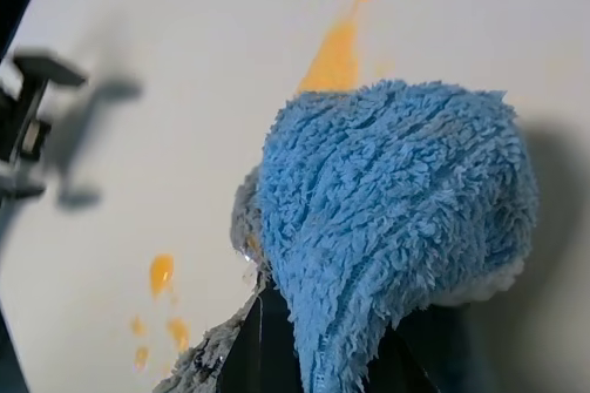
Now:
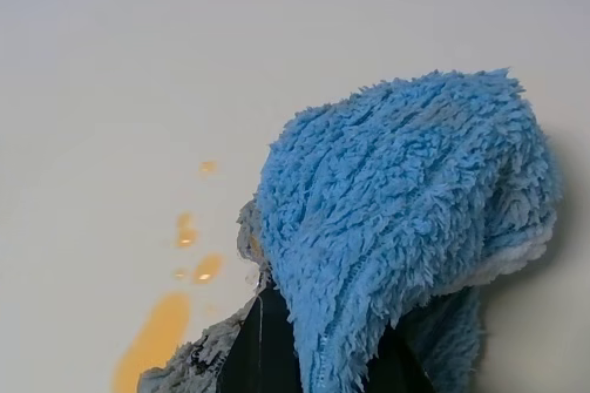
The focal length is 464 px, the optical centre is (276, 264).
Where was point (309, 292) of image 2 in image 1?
moved
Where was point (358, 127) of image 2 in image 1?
moved
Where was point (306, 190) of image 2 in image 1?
moved
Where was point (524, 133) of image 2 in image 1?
moved
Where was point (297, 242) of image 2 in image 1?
moved
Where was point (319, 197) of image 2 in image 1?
moved
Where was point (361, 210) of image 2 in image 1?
moved
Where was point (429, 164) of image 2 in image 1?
moved
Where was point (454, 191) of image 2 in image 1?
moved
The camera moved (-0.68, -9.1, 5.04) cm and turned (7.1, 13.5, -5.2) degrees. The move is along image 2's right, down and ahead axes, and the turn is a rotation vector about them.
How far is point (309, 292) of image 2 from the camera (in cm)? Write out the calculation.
Match in image 1: it moved, so can't triangulate
Depth ≈ 9.1 cm
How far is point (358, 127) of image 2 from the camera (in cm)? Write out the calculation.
Match in image 1: it moved, so can't triangulate
Depth ≈ 10.4 cm
